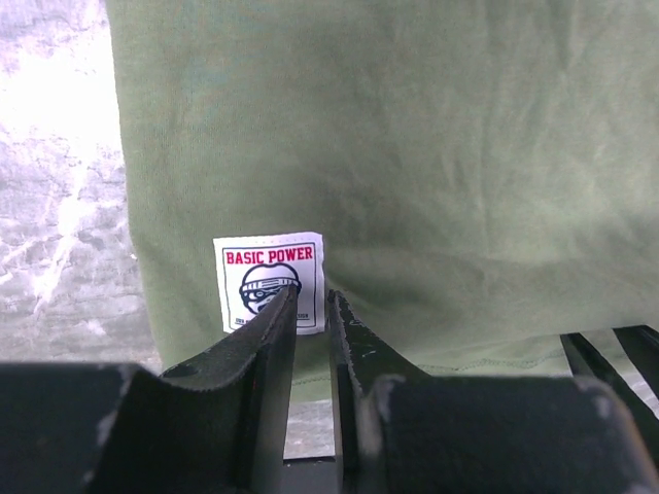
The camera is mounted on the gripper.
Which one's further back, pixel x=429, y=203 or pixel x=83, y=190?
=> pixel x=429, y=203
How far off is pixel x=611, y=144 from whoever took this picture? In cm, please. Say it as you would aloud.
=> fifteen centimetres
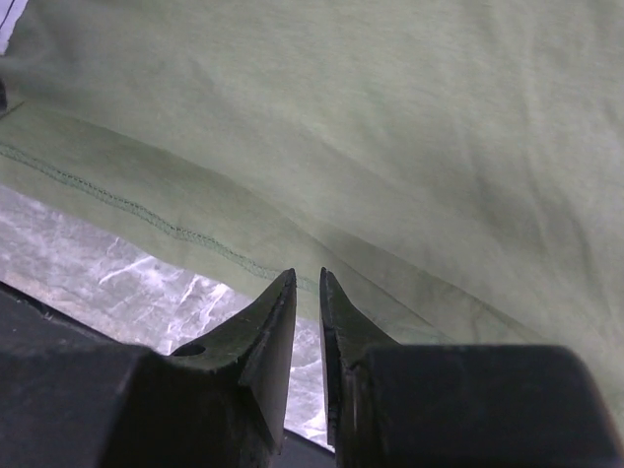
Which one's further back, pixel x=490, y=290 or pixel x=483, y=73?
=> pixel x=490, y=290
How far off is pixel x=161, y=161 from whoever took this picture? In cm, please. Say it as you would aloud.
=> seventeen centimetres
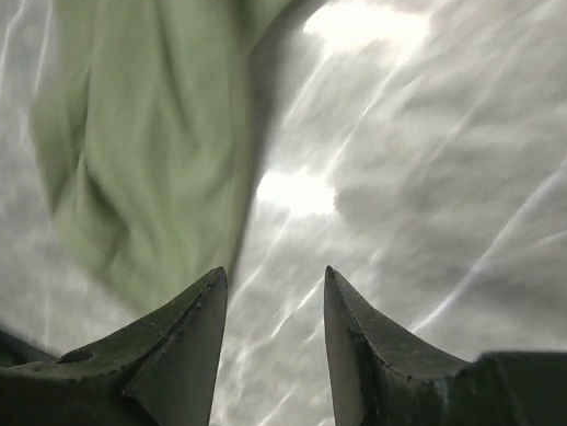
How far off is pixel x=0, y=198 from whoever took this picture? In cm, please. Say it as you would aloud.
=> thirty centimetres
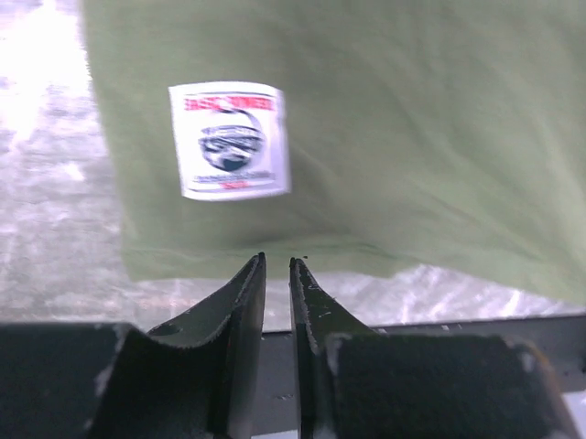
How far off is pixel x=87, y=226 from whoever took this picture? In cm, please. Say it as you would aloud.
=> sixteen centimetres
